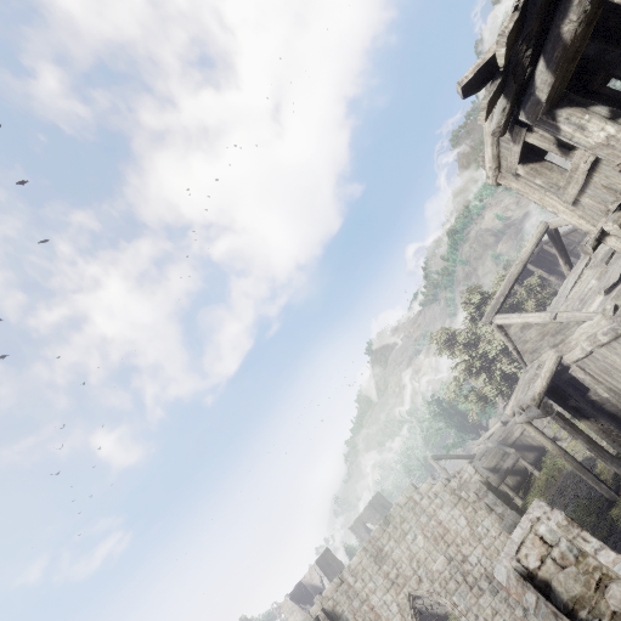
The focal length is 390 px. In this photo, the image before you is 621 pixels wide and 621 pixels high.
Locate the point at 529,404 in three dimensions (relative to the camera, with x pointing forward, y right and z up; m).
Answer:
(14.98, 8.63, -3.69)

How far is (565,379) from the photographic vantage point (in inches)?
642

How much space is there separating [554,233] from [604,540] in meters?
13.0

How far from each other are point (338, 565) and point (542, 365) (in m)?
41.3

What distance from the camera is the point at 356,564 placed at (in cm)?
1836

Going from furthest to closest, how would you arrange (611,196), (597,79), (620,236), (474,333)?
(474,333), (597,79), (620,236), (611,196)

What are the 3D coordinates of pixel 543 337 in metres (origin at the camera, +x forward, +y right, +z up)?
(14.88, 9.11, -1.06)

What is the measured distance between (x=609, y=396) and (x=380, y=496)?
60360 millimetres

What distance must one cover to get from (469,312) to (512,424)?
11.3 meters

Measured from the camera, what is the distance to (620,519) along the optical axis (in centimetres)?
1544

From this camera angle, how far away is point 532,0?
5.32 m

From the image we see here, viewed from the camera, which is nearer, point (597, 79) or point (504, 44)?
point (504, 44)

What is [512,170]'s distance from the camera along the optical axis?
846 cm

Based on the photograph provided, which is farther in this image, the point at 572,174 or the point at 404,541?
the point at 404,541

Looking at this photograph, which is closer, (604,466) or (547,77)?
(547,77)

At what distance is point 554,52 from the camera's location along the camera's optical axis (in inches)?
227

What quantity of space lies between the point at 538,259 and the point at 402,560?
97.6 ft

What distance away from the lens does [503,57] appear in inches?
212

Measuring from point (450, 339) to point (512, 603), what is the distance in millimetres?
17312

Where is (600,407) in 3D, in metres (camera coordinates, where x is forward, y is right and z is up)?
(15.73, 12.06, -4.04)

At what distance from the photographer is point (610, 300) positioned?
37.1ft

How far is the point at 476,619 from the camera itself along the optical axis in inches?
647

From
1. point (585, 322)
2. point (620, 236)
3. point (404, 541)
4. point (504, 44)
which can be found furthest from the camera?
point (404, 541)
